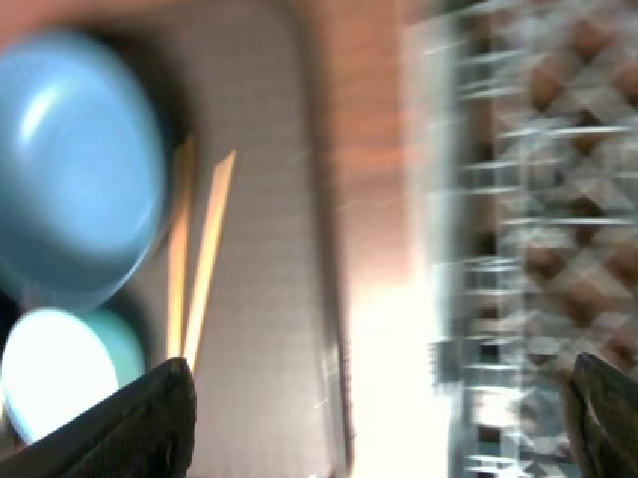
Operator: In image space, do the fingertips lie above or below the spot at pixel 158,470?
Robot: Above.
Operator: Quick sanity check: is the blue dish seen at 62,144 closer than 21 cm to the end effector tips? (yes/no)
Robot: No.
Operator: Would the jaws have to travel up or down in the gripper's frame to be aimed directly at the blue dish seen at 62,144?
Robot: Down.
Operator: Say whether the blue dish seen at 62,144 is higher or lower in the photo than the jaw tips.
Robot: Higher.
